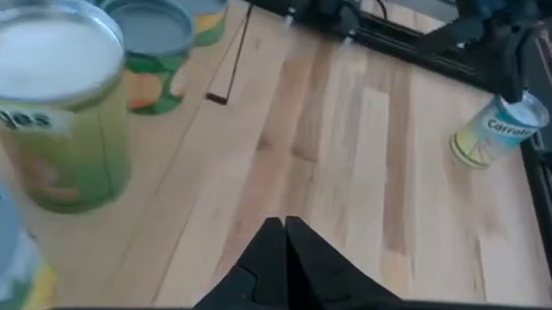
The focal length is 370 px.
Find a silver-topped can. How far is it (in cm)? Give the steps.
Pixel: (506, 123)
Endpoints: (483, 109), (514, 149)
Apparent size = sqrt((514 - 483)^2 + (149 - 109)^2) = 51 px
Real size ≈ 6.7 cm
Depth = focal length * real size / apparent size = 370 * 6.7 / 51 = 48.6 cm
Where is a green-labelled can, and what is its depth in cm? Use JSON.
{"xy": [39, 50], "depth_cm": 16.0}
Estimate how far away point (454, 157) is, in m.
0.542
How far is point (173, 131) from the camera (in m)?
0.269
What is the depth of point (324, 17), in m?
0.626
